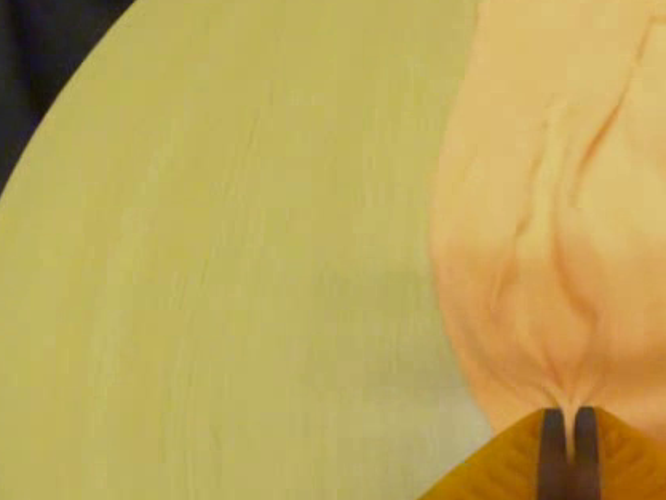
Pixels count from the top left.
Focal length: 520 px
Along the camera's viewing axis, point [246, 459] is 19 centimeters out.
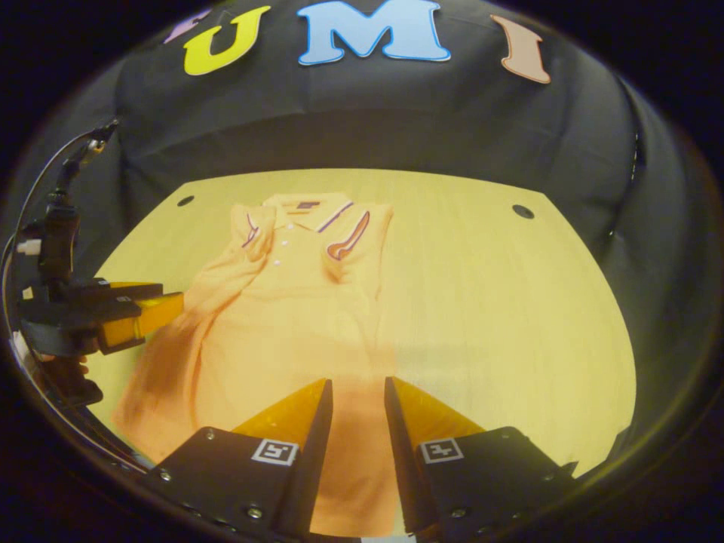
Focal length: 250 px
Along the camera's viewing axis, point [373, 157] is 55 centimeters out.
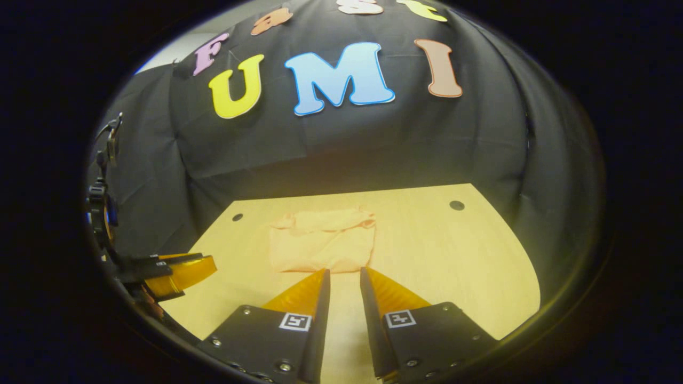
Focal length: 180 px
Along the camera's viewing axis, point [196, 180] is 77 centimeters out.
